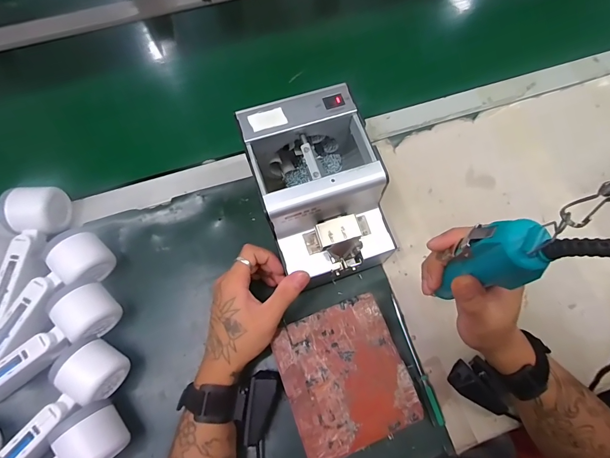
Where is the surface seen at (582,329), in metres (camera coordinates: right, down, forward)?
(0.345, 0.125, 0.418)

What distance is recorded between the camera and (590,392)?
1.165ft

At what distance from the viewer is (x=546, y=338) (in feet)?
1.369

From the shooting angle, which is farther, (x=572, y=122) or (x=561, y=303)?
(x=572, y=122)

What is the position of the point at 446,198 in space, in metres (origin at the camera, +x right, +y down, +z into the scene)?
(0.200, -0.043, 0.483)

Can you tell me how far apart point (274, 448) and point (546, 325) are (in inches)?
14.08

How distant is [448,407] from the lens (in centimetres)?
40.5

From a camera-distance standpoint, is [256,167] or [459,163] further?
[459,163]

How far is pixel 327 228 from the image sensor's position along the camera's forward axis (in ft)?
1.219

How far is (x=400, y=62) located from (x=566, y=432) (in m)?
0.534

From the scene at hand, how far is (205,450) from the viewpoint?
0.351 m

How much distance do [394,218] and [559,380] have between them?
256mm

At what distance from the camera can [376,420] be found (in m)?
0.370

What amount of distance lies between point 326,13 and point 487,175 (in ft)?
2.231

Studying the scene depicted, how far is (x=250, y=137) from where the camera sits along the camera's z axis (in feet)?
1.188

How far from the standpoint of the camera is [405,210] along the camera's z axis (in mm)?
482

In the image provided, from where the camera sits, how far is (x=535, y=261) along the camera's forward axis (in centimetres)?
20.7

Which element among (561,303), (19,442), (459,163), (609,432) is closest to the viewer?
(609,432)

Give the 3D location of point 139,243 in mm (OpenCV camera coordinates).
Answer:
(-212, 19, 478)

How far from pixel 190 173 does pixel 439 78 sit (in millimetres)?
409

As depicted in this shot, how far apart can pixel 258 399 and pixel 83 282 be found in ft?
0.807

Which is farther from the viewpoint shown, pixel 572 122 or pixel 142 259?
pixel 572 122

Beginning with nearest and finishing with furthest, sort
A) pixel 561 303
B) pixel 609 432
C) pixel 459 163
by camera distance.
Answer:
pixel 609 432, pixel 561 303, pixel 459 163
